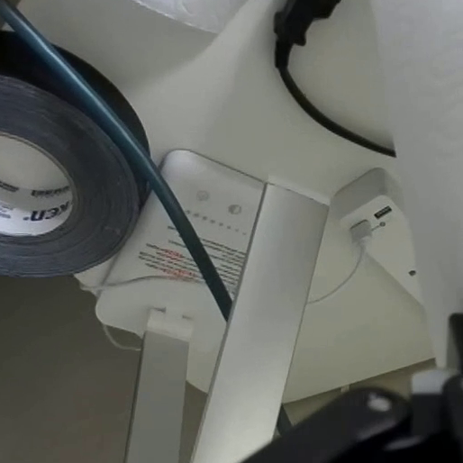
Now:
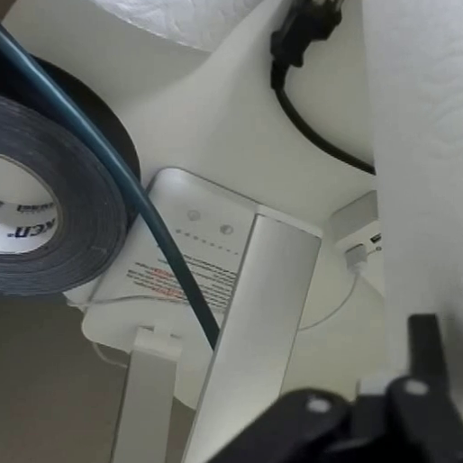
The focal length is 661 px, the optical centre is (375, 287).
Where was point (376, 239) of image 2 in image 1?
[380, 214]
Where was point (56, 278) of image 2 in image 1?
[71, 259]
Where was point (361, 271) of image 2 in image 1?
[366, 246]
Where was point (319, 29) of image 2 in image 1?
[320, 7]
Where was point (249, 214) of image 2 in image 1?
[256, 194]
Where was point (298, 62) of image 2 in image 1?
[301, 41]
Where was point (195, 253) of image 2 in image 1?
[204, 233]
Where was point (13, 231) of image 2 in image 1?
[29, 215]
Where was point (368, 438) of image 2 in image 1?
on the gripper
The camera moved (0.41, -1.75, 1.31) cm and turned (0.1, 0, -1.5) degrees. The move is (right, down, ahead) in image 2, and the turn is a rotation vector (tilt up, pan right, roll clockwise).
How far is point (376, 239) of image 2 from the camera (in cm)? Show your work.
Same point in image 1: (380, 214)
Lens distortion: small
With the camera's turn undone = (380, 214) rotated by (-0.1, 0, 1.5) degrees = (382, 215)
Shift in y = 215 - 239 = -24 px
Pixels from centre = 215 - 287 = -72 px
Depth = (focal length * move down - pixels from centre * move ahead) / shift = (661 * (-1.75) - (-72) * 1.31) / (-24) = (-1156.75 - (-94.32)) / (-24) = -1062.43 / (-24) = 44.3 cm
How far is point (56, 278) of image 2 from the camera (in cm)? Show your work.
Same point in image 1: (71, 259)
Lens distortion: small
With the camera's turn undone = (71, 259) rotated by (-0.1, 0, 1.5) degrees = (72, 252)
Shift in y = 252 - 278 = -26 px
Pixels from centre = 252 - 287 = -35 px
Depth = (focal length * move down - pixels from centre * move ahead) / shift = (661 * (-1.75) - (-35) * 1.31) / (-26) = (-1156.75 - (-45.85)) / (-26) = -1110.9 / (-26) = 42.7 cm
